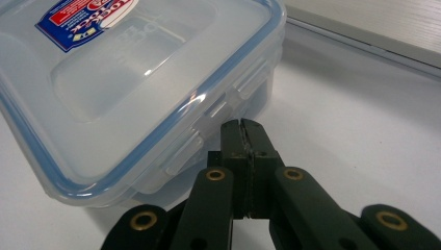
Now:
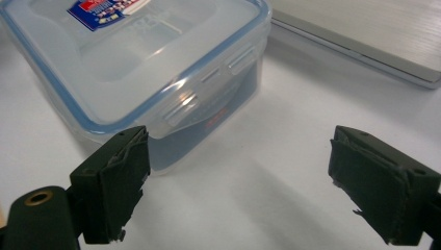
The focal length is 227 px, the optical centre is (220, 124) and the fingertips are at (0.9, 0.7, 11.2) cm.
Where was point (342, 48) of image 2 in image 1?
[362, 44]
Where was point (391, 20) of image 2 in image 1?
[419, 6]
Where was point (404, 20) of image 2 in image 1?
[433, 6]
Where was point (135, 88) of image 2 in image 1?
[126, 123]
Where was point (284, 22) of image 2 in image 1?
[291, 17]
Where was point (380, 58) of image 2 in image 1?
[409, 54]
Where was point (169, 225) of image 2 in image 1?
out of view
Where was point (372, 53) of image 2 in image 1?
[400, 49]
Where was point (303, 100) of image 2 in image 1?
[321, 109]
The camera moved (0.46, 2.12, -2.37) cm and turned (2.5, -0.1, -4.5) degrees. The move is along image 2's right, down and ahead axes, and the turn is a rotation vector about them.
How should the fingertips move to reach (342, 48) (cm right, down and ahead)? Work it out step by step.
Same point in image 1: (362, 44)
Lens distortion: small
Corrected for the turn = (362, 44) rotated by (-2.5, 0.1, 4.5) degrees = (366, 66)
Parallax in x = 366 - 342 = 24 px
Pixels from centre = 366 - 220 = 146 px
Depth = (focal length · move right - pixels from centre · move ahead) / parallax = (227 · 0.46 - 146 · (-2.37)) / 24 = (104.42 - (-346.02)) / 24 = 450.44 / 24 = 18.8 cm
Right of the camera ≈ 10.3 cm
Down from the camera ≈ -6.4 cm
From the fingertips = (right, down, depth) - fingertips = (10.3, -6.4, 18.8) - (0.9, 0.7, 11.2) = (9.4, -7.1, 7.6) cm
If I closed now, would that point be between the fingertips? no
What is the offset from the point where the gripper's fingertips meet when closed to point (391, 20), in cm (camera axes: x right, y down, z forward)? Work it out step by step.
Same point in image 1: (419, 6)
Lens distortion: small
Corrected for the turn = (419, 6) rotated by (-2.5, 0.1, 4.5) degrees = (424, 34)
Parallax in x = 424 - 391 = 33 px
Pixels from centre = 424 - 220 = 204 px
Depth = (focal length · move right - pixels from centre · move ahead) / parallax = (227 · 0.46 - 204 · (-2.37)) / 33 = (104.42 - (-483.48)) / 33 = 587.9 / 33 = 17.8 cm
Right of the camera ≈ 13.6 cm
Down from the camera ≈ -8.3 cm
From the fingertips = (right, down, depth) - fingertips = (13.6, -8.3, 17.8) - (0.9, 0.7, 11.2) = (12.7, -9.0, 6.6) cm
If I closed now, would that point be between the fingertips? no
